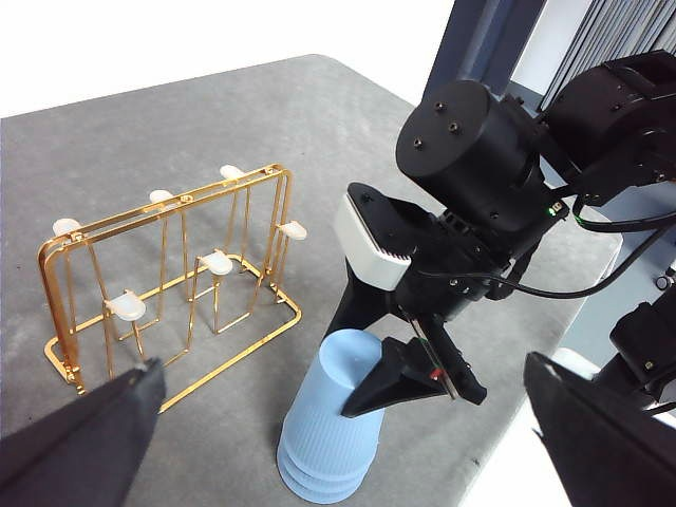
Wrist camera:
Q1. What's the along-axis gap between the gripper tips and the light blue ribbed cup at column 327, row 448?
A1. 18.9cm

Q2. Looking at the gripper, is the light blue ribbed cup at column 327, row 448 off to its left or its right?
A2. left

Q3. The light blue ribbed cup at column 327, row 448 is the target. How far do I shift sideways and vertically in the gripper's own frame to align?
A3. left: 1.5cm, down: 19.9cm

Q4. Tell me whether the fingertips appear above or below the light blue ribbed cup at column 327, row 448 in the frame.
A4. above

